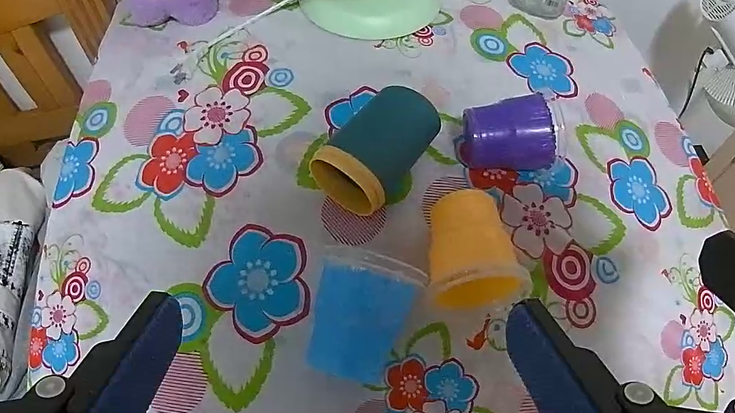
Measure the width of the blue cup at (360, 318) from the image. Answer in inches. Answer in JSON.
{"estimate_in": 2.4}
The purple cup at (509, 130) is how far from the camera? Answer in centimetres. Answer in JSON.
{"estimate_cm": 34.1}
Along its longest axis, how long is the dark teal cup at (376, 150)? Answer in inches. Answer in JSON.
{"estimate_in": 4.7}
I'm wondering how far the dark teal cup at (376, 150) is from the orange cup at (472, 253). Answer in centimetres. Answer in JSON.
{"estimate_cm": 11.0}
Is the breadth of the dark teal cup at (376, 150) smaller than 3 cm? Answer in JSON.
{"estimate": false}
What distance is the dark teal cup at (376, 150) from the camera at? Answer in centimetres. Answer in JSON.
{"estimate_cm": 33.4}
